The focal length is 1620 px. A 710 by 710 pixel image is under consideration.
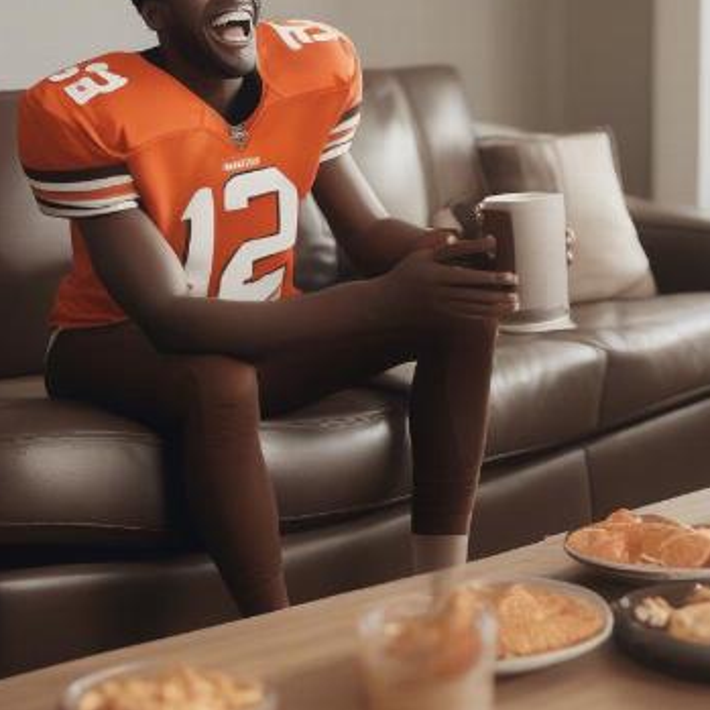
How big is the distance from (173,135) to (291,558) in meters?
0.62

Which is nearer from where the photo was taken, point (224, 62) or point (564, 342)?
point (224, 62)

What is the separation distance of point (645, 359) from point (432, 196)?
0.65m

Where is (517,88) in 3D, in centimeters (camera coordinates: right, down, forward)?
(47, -77, 462)

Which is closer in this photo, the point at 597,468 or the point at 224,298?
the point at 224,298

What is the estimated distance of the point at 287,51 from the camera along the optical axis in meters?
2.45

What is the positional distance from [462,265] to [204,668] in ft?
2.46

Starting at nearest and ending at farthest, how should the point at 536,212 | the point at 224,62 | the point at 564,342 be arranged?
the point at 536,212, the point at 224,62, the point at 564,342

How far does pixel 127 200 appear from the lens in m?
2.19

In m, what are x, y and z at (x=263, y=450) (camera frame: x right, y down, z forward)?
(-0.12, 0.13, 2.21)

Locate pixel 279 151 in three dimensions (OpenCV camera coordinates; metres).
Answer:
(-0.11, -0.30, 2.38)

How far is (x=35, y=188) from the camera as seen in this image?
2224 millimetres

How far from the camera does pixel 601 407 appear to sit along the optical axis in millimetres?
2815

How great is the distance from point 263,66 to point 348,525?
0.70 m

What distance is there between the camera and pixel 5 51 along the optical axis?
11.4 feet

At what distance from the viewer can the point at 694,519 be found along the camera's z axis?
1.90 m

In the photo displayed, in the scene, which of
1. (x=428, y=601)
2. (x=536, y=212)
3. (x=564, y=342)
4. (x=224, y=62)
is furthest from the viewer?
(x=564, y=342)

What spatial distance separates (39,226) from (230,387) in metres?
0.76

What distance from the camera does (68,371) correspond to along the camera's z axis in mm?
2338

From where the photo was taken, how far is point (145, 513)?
2135 millimetres

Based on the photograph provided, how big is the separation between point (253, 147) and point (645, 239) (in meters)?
1.36

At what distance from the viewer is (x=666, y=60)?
4261 millimetres
